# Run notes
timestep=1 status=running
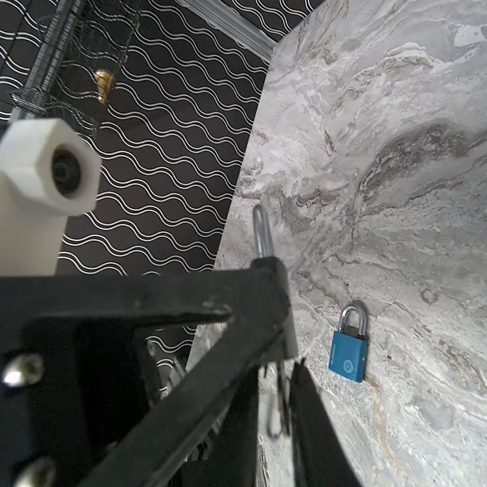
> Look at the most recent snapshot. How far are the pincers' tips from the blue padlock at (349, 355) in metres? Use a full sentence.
The separation between the fingertips and the blue padlock at (349, 355) measures 0.211 m.
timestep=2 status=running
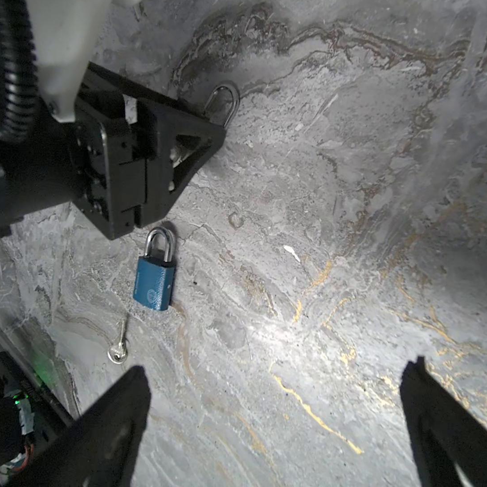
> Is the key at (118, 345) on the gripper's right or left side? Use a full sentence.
Aligning the TCP with the key at (118, 345) requires a shift to the left.
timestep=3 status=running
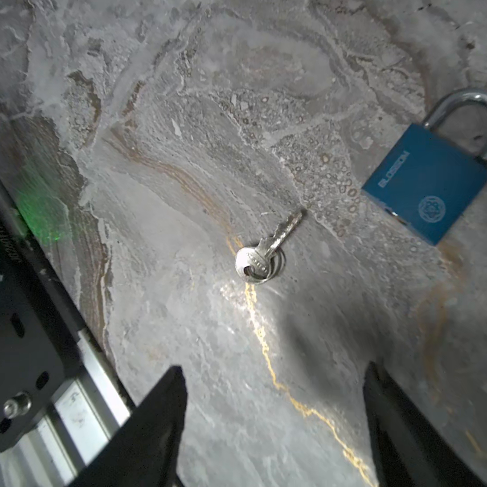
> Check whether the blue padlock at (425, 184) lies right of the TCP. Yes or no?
yes
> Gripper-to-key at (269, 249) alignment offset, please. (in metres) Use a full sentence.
Aiming the tool tip at the key at (269, 249) without moving forward requires 0.001 m left and 0.004 m up.
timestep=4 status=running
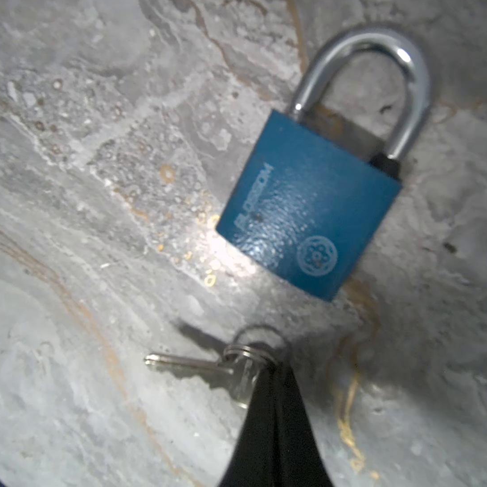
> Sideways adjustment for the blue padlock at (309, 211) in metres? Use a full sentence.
The left-right offset of the blue padlock at (309, 211) with respect to the end effector is 0.009 m right.
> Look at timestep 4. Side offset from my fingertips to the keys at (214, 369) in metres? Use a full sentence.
The left-right offset of the keys at (214, 369) with respect to the end effector is 0.020 m left.
